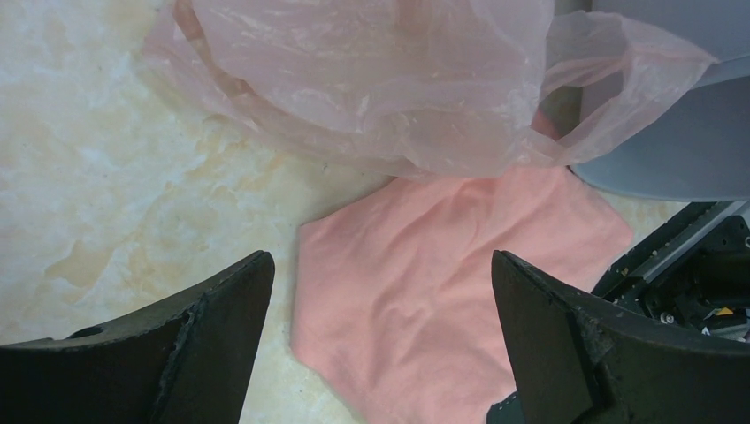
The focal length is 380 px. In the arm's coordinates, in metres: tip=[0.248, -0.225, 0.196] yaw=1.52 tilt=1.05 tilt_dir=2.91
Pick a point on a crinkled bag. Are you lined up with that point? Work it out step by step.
Crinkled bag: pixel (389, 86)
Where the gripper would land if lowered vertically: (319, 266)
Offset right in the image ≈ 0.026 m
Offset up in the image ≈ 0.108 m
Image right, in the arm's axes = (cos(yaw), sin(yaw)) = (cos(1.52), sin(1.52)) = (0.051, 0.999)
Image up, in the arm's axes = (-sin(yaw), cos(yaw)) = (-0.999, 0.051)
Move = offset right × image right + offset up × image up = 0.026 × (0.051, 0.999) + 0.108 × (-0.999, 0.051) = (-0.107, 0.031) m
New position = tip + move = (0.248, -0.225) + (-0.107, 0.031) = (0.141, -0.194) m
Length of the move = √((-0.107)² + 0.031²) = 0.111 m
Lined up (within 0.02 m)? 0.111 ≥ 0.02, so no
